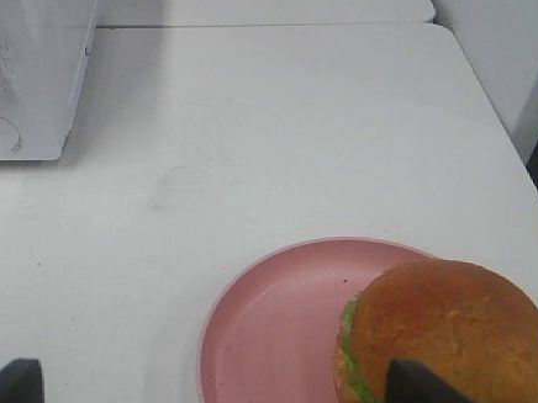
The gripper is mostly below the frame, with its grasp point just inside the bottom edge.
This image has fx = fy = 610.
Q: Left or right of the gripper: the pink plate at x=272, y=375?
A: right
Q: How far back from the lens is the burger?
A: 29.3 cm
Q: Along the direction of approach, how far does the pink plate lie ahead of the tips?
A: 23.2 cm
